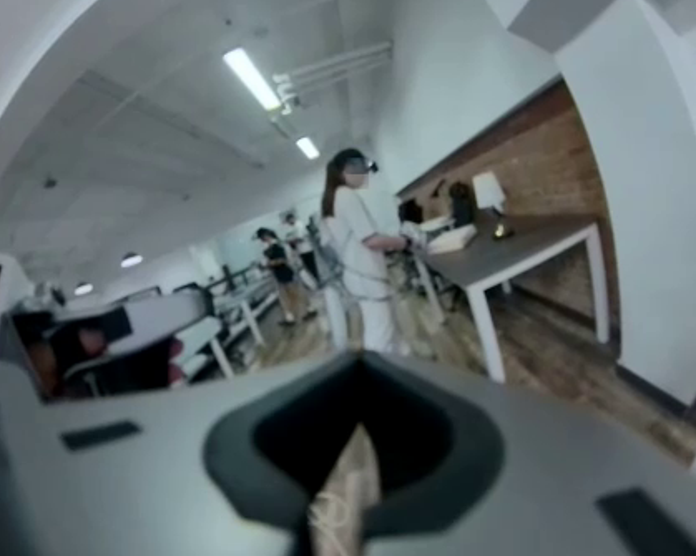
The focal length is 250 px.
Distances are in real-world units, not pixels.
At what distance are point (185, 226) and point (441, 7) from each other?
5708 millimetres

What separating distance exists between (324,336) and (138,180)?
4.398 metres

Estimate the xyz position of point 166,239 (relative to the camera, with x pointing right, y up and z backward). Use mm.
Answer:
(-3897, 680, -4679)

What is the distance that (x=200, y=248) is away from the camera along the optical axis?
4.952 m

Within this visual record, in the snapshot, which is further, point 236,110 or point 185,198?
point 185,198

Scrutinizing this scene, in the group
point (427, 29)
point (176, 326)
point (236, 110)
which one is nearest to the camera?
point (176, 326)

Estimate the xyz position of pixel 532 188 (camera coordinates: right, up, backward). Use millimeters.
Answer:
(1181, 531, -1280)

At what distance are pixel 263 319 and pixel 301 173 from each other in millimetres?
3249

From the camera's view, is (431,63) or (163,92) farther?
(163,92)

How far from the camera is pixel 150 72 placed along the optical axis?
5.137ft

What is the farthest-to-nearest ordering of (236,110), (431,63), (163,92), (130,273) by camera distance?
(130,273) > (236,110) > (163,92) > (431,63)

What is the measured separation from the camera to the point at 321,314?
3.961 meters

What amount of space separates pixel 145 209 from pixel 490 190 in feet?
20.508

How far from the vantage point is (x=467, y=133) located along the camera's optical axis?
151.3cm

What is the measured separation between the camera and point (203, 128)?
3136mm

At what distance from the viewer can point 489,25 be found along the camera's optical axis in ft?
2.445

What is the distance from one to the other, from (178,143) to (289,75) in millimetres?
2490

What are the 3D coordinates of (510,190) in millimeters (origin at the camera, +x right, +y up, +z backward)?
(1187, 603, -1515)

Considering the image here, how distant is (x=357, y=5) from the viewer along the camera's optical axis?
5.043 ft

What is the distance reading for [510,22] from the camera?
47.9cm

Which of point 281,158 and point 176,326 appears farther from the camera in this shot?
point 281,158

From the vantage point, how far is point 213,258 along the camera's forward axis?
199.92 inches

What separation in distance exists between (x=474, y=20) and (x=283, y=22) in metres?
1.900
